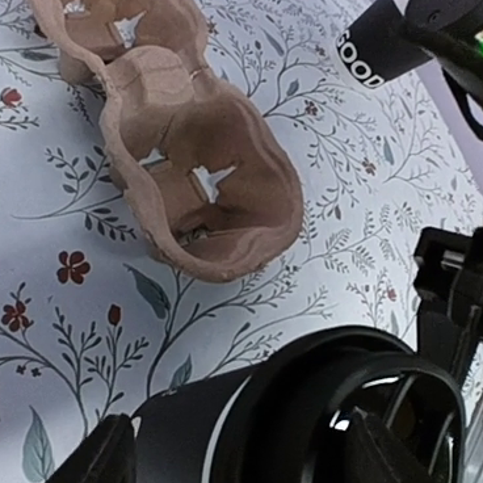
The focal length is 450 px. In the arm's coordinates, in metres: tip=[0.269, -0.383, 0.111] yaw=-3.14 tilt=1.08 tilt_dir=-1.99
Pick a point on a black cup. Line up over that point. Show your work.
Black cup: at (240, 449)
Spot straight below the gripper: (237, 436)
Gap right in the image: about 0.000 m
Gap up in the image: about -0.003 m
Image right, in the arm's axes = (cos(yaw), sin(yaw)) = (cos(-3.14), sin(-3.14)) = (-1.000, -0.002)
Image up, in the arm's axes = (-sin(yaw), cos(yaw)) = (0.002, -1.000)
Move = gap right * image right + gap up * image up = 0.000 * (-1.000, -0.002) + (-0.003) * (0.002, -1.000) = (0.000, 0.003) m
New position = tip + move = (0.269, -0.383) + (0.000, 0.003) = (0.269, -0.380) m
Length of the move = sqrt(0.000^2 + 0.003^2) = 0.003 m
Lined up before moving (within 0.02 m)? 0.003 < 0.02, so yes
